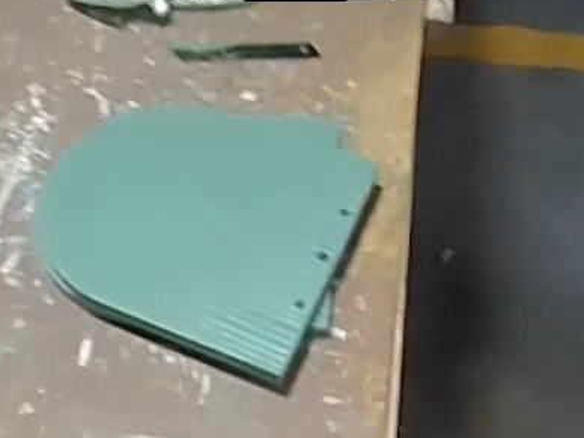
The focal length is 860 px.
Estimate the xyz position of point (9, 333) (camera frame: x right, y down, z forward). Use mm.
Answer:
(-154, 63, 465)

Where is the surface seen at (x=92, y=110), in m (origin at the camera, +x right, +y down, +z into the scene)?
(-0.133, -0.072, 0.567)

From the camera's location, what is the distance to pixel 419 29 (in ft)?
2.006

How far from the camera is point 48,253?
1.605ft

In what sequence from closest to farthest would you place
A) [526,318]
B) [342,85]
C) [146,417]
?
[146,417] < [342,85] < [526,318]

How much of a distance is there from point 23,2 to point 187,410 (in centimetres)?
34.7

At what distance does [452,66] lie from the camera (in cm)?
202.2

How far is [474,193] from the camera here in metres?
2.036

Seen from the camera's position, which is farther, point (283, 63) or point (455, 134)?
point (455, 134)

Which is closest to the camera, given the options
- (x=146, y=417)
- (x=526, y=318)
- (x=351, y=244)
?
(x=146, y=417)

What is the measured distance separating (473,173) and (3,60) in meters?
1.576

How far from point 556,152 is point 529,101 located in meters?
0.134

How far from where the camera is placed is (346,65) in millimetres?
591

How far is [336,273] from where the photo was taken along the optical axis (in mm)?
482

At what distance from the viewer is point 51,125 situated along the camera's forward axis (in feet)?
1.835

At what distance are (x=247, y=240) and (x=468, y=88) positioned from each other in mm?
1633

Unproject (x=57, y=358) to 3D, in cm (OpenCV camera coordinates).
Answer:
(-12.6, 7.5, 45.8)

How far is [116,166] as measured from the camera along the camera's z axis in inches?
20.06

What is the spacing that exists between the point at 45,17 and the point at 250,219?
0.246 metres

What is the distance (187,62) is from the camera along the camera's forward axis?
0.593 meters

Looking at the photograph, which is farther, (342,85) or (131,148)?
(342,85)

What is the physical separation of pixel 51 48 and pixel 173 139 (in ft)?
0.472

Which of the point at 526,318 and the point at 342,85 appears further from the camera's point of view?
the point at 526,318
